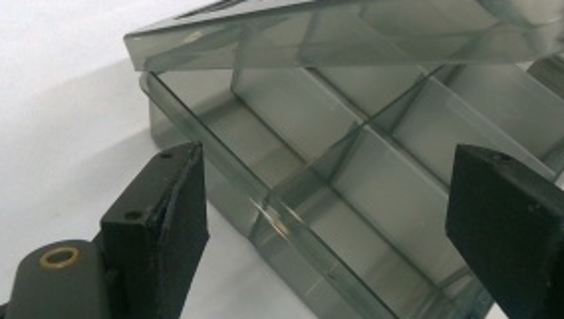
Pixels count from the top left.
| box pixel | <360, 191> |
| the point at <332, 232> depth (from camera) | 0.175 m |
